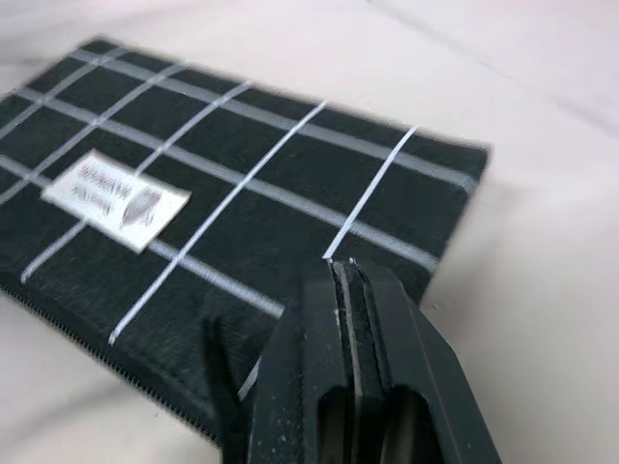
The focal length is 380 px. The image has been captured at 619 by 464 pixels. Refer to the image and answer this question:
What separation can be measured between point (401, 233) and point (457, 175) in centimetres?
3.5

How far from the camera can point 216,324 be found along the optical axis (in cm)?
10.3

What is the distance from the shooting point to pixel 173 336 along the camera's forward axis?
10.2cm

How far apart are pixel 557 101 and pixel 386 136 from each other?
10.2cm

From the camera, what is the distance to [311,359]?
60 mm

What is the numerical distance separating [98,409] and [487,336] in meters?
0.12

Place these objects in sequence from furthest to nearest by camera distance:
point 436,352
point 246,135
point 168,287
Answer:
point 246,135
point 168,287
point 436,352

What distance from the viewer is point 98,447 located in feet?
0.34

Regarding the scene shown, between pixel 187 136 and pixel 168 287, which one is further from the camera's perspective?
pixel 187 136

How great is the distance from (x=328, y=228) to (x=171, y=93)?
0.10 metres

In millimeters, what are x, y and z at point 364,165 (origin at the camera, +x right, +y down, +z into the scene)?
(22, -24, 138)

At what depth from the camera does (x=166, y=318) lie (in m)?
0.11

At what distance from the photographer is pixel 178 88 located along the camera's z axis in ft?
0.56

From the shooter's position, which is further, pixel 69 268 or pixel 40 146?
pixel 40 146

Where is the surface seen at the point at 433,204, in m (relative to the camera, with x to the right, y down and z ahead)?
(0.043, -0.009, 0.127)

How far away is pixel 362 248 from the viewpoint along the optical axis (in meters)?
0.12

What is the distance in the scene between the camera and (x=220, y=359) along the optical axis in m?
0.10

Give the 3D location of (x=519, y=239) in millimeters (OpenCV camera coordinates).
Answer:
(76, 3, 135)

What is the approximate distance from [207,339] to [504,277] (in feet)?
0.32

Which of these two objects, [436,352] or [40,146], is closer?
[436,352]

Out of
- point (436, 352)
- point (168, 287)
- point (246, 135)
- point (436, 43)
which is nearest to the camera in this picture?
point (436, 352)

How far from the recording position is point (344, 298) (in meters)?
0.07
